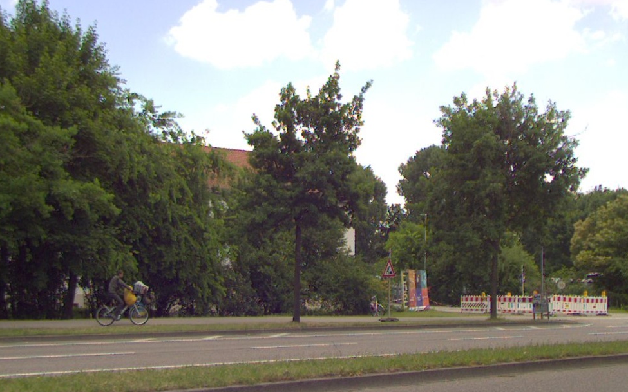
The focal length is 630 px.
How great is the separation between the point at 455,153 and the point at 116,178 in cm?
1480

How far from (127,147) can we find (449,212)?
44.8 ft

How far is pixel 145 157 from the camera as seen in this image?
88.7ft

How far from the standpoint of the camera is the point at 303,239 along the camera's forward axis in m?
34.8

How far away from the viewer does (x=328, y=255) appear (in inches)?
1550

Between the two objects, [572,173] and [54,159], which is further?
[572,173]

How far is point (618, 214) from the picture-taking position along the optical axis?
51.5 m

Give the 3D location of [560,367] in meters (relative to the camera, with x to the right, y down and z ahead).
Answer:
(3.83, 2.56, 9.80)

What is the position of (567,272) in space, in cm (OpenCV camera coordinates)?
(2107, 618, 5347)

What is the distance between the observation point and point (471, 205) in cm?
3010

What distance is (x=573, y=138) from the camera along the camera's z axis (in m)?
25.9

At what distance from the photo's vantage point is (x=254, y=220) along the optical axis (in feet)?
70.2

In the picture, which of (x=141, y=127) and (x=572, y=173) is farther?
(x=572, y=173)

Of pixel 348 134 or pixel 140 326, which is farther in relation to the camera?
pixel 348 134

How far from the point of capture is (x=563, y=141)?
27.2 meters

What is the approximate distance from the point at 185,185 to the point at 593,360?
60.7 feet

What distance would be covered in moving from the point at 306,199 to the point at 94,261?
29.1 feet

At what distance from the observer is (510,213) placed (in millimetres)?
27684

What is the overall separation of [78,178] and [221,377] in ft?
56.9

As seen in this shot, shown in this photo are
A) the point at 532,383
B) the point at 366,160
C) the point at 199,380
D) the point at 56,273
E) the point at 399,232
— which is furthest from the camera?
the point at 399,232

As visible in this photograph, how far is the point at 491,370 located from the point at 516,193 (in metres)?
18.4

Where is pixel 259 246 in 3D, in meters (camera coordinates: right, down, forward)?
(-2.82, 2.47, 32.29)

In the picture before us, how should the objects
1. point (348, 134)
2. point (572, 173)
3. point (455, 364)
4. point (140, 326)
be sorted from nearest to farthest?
point (455, 364), point (140, 326), point (348, 134), point (572, 173)
